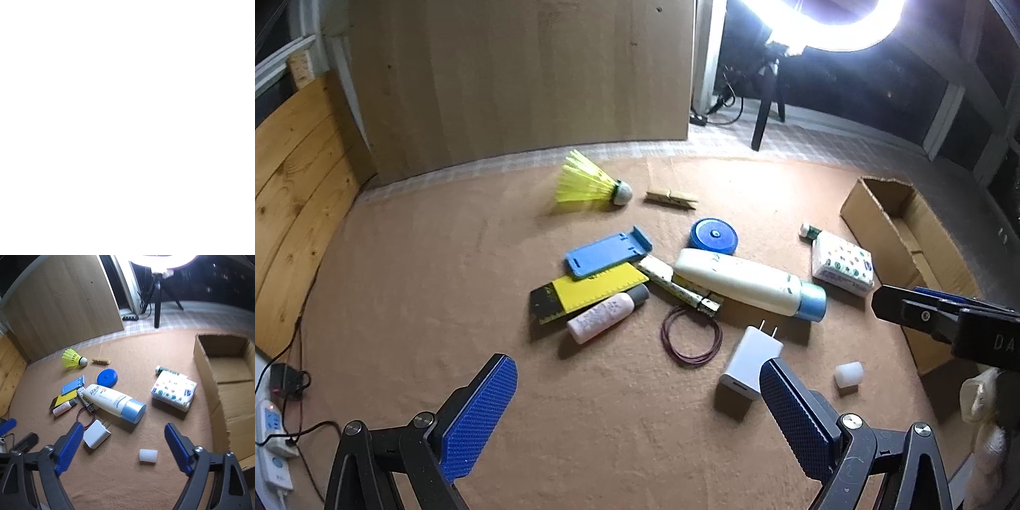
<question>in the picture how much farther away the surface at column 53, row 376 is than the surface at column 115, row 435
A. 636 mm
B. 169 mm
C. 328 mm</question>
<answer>B</answer>
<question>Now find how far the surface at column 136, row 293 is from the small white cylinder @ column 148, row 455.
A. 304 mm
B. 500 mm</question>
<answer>B</answer>
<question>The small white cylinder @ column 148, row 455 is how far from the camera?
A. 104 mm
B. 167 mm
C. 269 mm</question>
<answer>B</answer>
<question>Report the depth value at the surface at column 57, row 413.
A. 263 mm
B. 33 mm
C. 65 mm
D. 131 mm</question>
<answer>A</answer>
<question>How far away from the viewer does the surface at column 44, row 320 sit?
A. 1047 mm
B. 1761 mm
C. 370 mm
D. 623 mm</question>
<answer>C</answer>
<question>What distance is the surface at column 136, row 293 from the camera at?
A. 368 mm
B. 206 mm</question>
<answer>A</answer>
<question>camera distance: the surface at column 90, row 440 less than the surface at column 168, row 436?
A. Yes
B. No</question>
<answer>B</answer>
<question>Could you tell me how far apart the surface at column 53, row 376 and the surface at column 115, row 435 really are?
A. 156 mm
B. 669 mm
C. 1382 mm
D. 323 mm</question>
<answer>D</answer>
